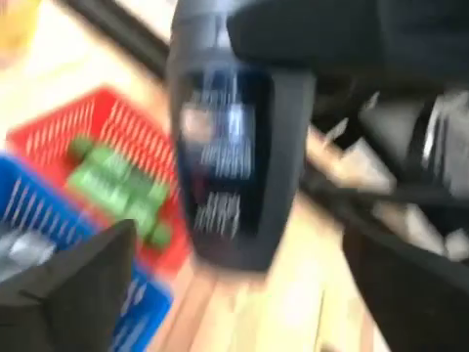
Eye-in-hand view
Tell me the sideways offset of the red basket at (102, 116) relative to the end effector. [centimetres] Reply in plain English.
I need to move sideways to line up with the red basket at (102, 116), and the move is 12 centimetres to the left.
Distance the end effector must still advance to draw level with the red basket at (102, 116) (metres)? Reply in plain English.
Moving straight along its axis, the tool tip reaches the level of the red basket at (102, 116) after 0.21 metres.
